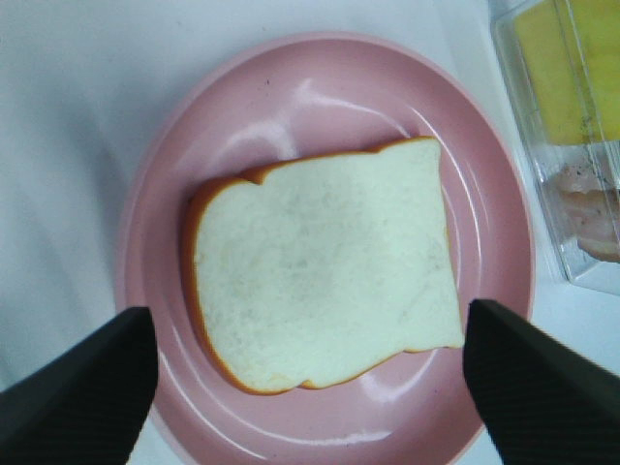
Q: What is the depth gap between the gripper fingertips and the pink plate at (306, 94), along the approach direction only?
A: approx. 12.8 centimetres
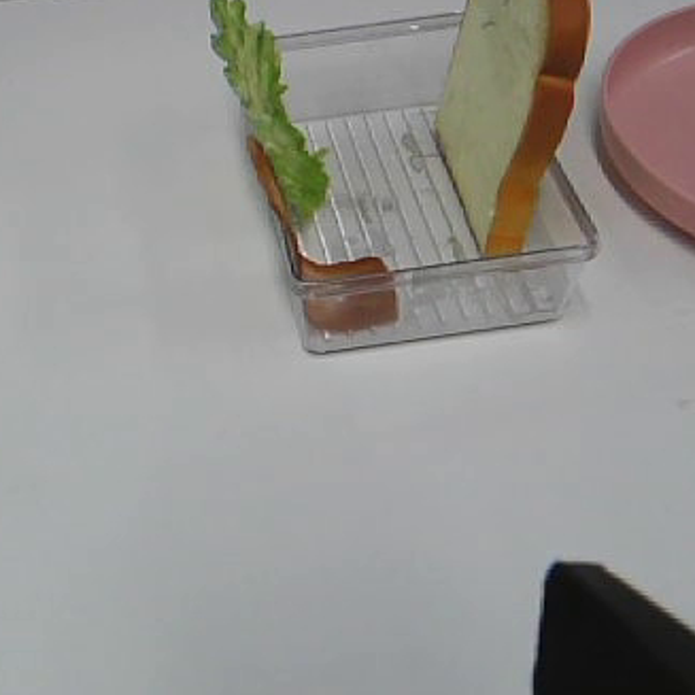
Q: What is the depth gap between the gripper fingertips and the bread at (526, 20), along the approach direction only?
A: approx. 36.6 centimetres
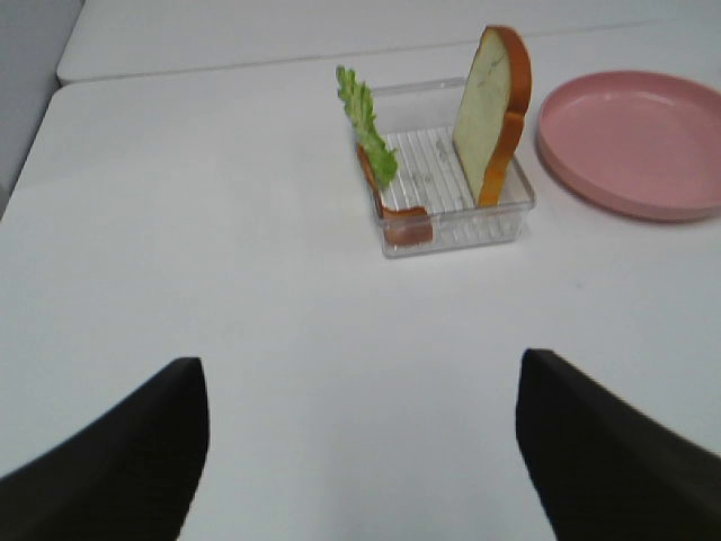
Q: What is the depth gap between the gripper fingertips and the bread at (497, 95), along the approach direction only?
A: approx. 37.3 centimetres
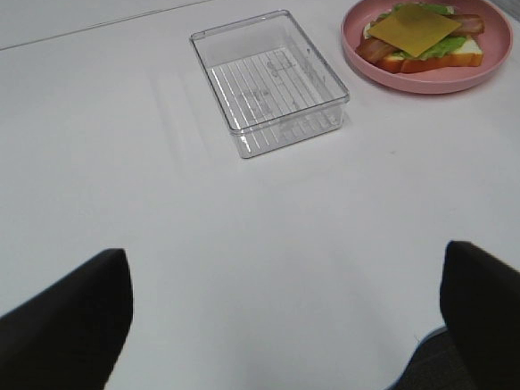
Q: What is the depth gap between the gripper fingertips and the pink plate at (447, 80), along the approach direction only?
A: approx. 39.7 centimetres
